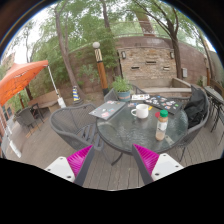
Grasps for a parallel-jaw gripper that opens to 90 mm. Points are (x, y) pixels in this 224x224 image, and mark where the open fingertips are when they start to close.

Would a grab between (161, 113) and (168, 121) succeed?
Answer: Yes

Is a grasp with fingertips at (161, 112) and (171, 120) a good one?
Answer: Yes

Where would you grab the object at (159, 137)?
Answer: [[156, 119], [170, 116]]

